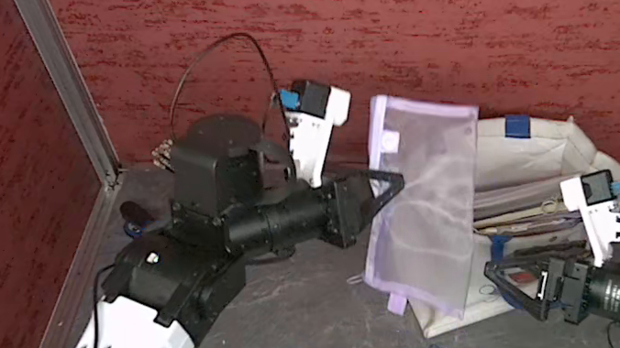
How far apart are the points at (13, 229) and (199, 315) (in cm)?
64.2
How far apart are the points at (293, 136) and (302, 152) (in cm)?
1.6
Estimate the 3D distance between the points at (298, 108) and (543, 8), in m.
0.572
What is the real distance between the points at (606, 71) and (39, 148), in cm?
92.1
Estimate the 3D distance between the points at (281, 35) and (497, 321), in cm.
56.1
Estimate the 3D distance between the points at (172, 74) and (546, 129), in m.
0.618
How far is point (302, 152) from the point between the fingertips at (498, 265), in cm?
25.0
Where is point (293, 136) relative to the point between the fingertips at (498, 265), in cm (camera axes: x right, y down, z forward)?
-20.0, -12.0, -12.2
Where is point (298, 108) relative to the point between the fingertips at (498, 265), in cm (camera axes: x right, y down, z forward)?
-19.4, -14.4, -12.6
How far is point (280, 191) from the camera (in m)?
0.563
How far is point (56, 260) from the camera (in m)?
1.096
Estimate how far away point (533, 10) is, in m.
1.008
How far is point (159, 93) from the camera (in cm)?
114.3
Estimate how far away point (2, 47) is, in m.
0.952
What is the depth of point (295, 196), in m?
0.591
